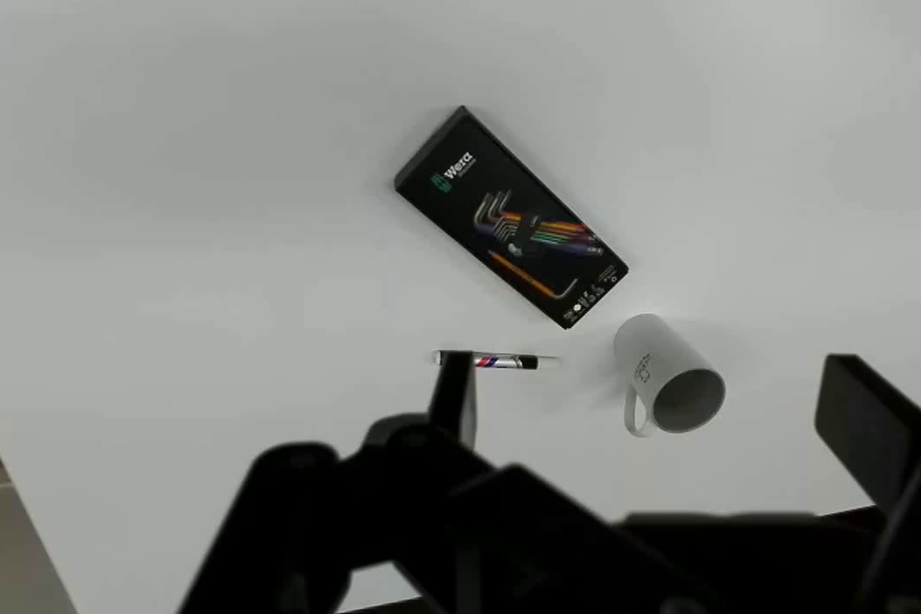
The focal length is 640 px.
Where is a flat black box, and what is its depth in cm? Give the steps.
Pixel: (510, 216)
Opposite edges: (477, 257), (545, 187)
Size in the image = sqrt((545 - 477)^2 + (257 - 187)^2) = 98 px
Physical size ≈ 9.6 cm
Distance from the camera = focal length * physical size / size in the image = 640 * 9.6 / 98 = 62.7 cm
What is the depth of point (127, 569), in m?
0.74
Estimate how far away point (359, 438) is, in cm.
73.6
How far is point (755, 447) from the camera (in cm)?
92.7
